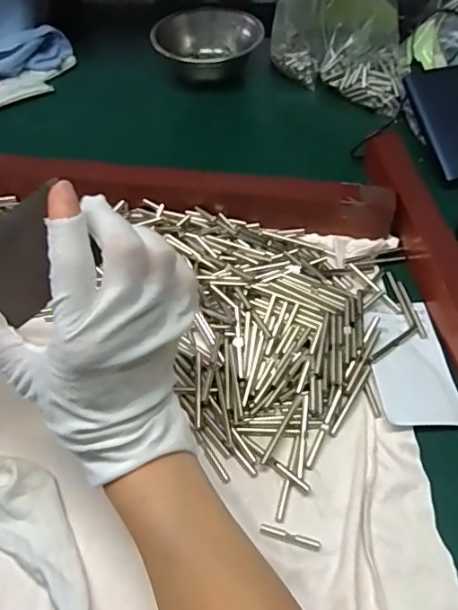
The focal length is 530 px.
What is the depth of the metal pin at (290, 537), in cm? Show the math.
Edge pixels: (259, 527), (321, 547)
True size ≈ 3.7 cm
Size in pixels = sqrt((321 - 259)^2 + (547 - 527)^2) = 65 px
Distance = focal length * true size / size in pixels = 530 * 3.7 / 65 = 30.2 cm
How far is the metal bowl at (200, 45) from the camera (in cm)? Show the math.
Edge pixels: (149, 40), (263, 40)
True size ≈ 13.9 cm
Size in pixels = 263 - 149 = 114 px
Distance = focal length * true size / size in pixels = 530 * 13.9 / 114 = 64.6 cm
